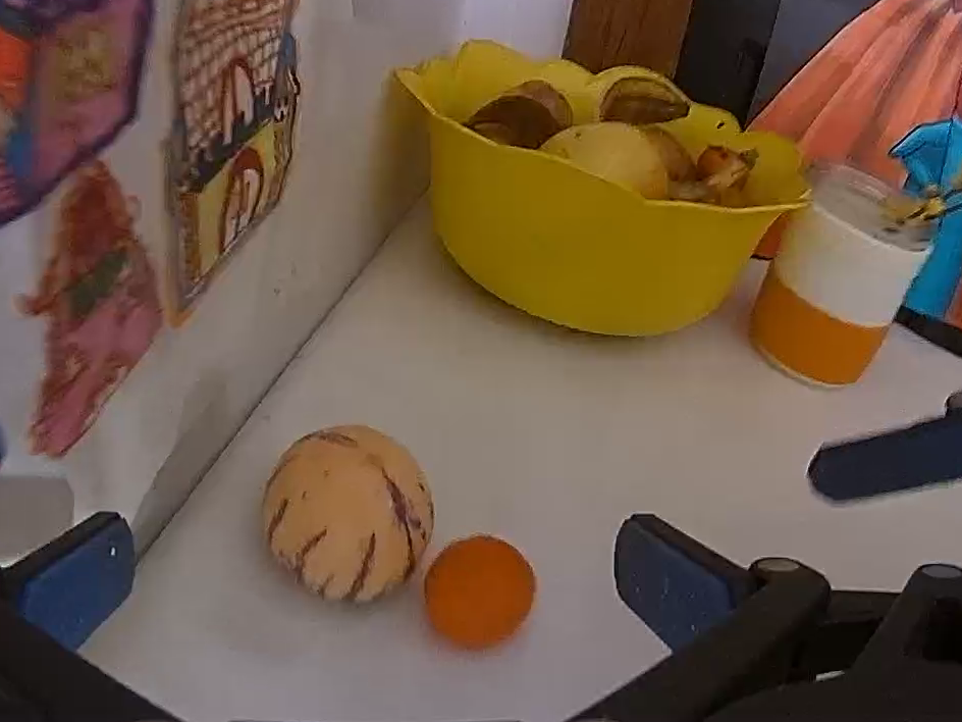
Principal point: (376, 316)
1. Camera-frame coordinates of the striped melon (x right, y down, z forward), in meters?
(-0.007, 0.047, 0.202)
